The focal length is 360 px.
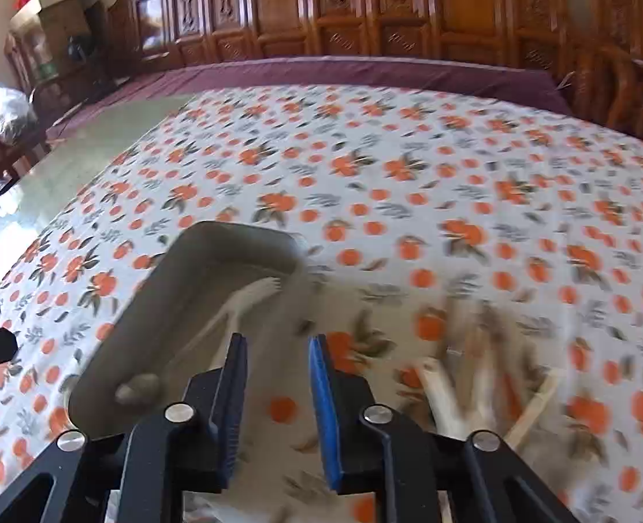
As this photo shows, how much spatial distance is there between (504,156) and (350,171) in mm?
215

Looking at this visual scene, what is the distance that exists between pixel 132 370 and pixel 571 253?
43.0 centimetres

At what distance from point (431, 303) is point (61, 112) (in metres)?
1.88

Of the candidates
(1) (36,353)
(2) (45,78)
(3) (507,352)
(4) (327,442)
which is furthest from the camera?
(2) (45,78)

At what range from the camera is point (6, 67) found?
1.20 meters

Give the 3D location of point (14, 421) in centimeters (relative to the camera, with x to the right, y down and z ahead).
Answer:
(-30.2, 16.5, 23.0)

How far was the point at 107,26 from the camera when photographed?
1.40 metres

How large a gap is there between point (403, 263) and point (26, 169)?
1.80m

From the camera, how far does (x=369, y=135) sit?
1.585 ft

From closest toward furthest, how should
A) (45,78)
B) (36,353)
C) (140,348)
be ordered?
(140,348) → (36,353) → (45,78)

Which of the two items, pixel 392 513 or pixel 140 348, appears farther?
pixel 140 348

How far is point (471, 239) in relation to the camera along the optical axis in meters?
0.33

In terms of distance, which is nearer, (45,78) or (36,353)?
(36,353)

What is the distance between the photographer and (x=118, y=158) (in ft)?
1.85

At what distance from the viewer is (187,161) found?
503mm

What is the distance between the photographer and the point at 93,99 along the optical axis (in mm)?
1357

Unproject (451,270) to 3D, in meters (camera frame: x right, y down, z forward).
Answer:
(0.118, 0.008, 0.308)

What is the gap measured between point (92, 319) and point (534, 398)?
41.3cm

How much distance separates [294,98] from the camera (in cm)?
61.4

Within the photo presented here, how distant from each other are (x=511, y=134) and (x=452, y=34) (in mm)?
779

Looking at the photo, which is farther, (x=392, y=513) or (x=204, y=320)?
(x=204, y=320)

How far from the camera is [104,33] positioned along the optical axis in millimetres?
1431

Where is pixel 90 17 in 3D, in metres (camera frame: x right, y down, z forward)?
(-1.284, -1.436, 1.368)
